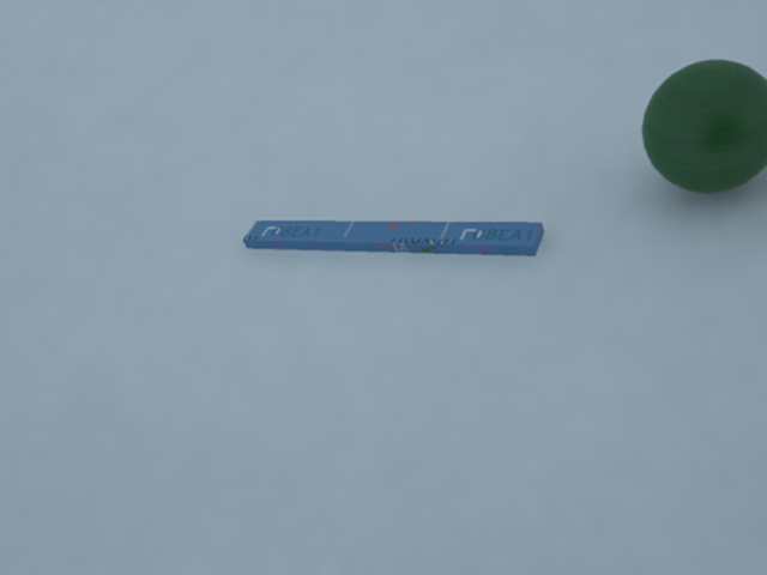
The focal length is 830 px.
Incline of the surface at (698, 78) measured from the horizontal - 11 deg
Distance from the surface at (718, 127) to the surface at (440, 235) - 10.0 centimeters
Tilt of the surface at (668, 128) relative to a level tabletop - 61 deg
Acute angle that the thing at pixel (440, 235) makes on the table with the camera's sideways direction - 22 deg
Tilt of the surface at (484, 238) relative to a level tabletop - 1 deg
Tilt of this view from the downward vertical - 51 deg
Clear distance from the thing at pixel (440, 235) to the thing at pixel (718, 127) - 4.1 centimeters
